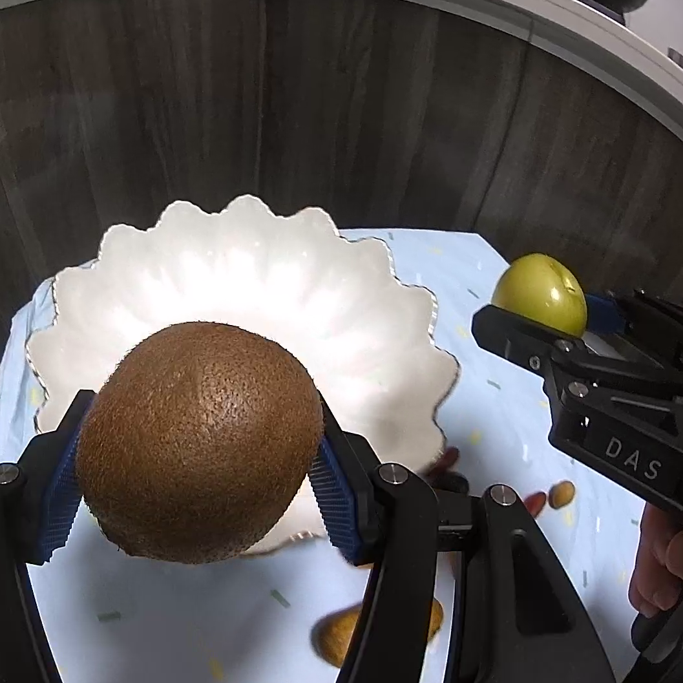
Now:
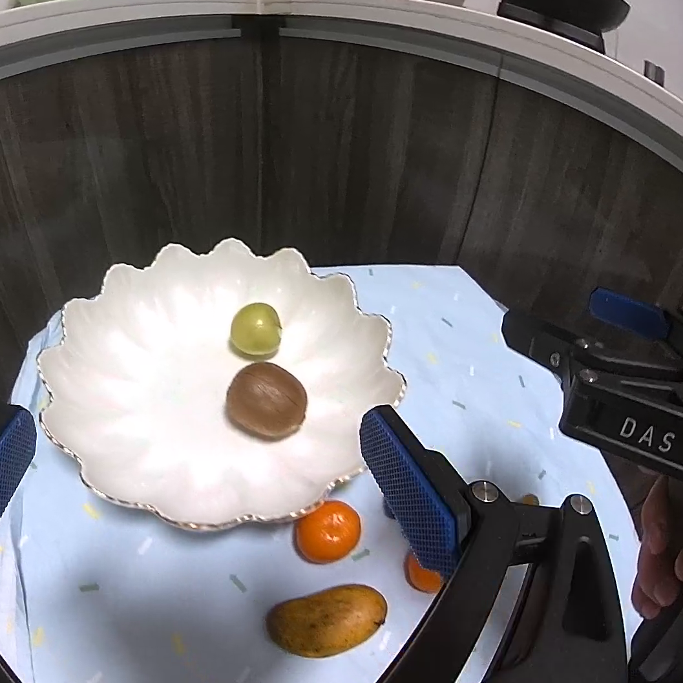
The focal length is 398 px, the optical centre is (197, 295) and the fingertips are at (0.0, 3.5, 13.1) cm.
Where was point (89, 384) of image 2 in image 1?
[87, 369]
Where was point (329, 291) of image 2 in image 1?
[361, 257]
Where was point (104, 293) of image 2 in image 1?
[101, 259]
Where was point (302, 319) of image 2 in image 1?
[330, 288]
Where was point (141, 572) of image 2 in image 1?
[165, 595]
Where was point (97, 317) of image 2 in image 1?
[94, 288]
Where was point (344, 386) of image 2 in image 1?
[383, 365]
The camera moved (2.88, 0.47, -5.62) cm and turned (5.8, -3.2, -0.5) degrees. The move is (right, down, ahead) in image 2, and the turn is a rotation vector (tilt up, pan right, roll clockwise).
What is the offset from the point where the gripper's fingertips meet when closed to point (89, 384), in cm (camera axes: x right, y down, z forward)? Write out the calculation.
Match in image 1: (87, 369)
Lens distortion: too large to triangulate
Depth by eye ~ 32.4 cm
Right of the camera ~ -9.2 cm
Down from the camera ~ 7.6 cm
From the fingertips = (right, down, depth) - fingertips = (-9.2, 7.6, 32.4) - (0.0, 3.5, 13.1) = (-9.2, 4.1, 19.3) cm
Between the fingers? no
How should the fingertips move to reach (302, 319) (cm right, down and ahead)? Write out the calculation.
Match in image 1: (330, 288)
Lens distortion: small
With the camera's turn undone = (330, 288) rotated by (-5.8, 3.2, 0.5) degrees = (356, 330)
Shift in x = 356 - 302 = 54 px
Pixels from centre = 356 - 197 = 159 px
Depth = (focal length * move right - pixels from centre * move ahead) / shift = (398 * 2.88 - 159 * (-5.62)) / 54 = (1146.24 - (-893.58)) / 54 = 2039.82 / 54 = 37.8 cm
Right of the camera ~ 10.3 cm
Down from the camera ~ 2.4 cm
From the fingertips = (right, down, depth) - fingertips = (10.3, 2.4, 37.8) - (0.0, 3.5, 13.1) = (10.3, -1.1, 24.7) cm
Between the fingers? no
